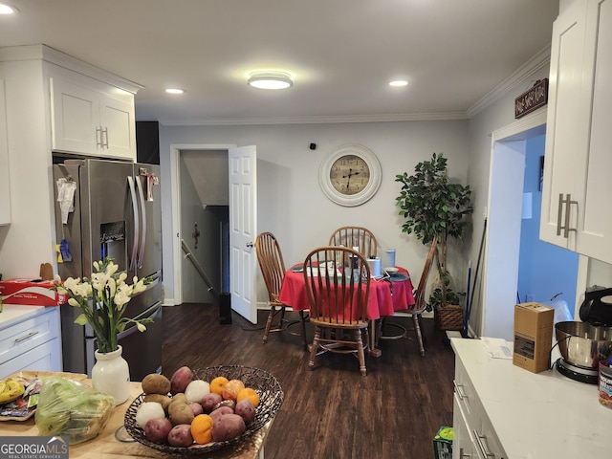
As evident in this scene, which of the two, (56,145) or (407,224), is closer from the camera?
(56,145)

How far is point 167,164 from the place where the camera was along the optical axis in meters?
5.30

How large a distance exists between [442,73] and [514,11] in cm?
110

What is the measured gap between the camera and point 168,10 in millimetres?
1965

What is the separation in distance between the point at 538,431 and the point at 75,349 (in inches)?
99.5

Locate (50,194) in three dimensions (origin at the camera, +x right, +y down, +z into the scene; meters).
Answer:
(-1.55, -0.21, 2.56)

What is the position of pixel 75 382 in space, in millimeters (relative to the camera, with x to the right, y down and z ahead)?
(-704, 465, 1286)

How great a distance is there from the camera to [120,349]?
145cm

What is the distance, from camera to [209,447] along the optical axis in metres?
1.08

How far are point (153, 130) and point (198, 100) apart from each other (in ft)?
4.82

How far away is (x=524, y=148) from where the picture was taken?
11.6ft

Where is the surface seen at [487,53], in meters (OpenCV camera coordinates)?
(1.11, -1.08, 2.58)

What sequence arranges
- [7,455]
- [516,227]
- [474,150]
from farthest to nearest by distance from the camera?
1. [474,150]
2. [516,227]
3. [7,455]

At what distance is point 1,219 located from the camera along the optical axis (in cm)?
254

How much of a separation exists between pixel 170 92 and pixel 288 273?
6.29ft

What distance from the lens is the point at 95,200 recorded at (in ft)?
8.50

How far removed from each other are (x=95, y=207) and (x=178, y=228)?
2749 millimetres

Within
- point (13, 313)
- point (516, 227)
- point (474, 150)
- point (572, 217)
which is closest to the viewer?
point (572, 217)

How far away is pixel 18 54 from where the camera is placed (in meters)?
2.50

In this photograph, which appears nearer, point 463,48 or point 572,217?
point 572,217

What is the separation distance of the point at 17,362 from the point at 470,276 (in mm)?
3813

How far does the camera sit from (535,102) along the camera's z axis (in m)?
2.64
